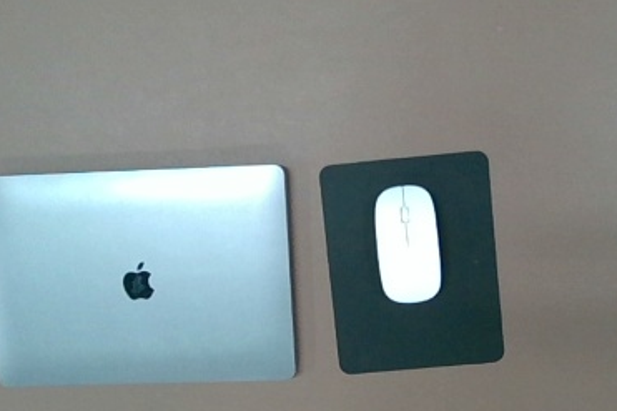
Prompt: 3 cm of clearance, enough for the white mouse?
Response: no

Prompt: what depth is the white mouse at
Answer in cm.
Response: Close to 61.4 cm.

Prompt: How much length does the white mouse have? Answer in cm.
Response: around 11.2 cm

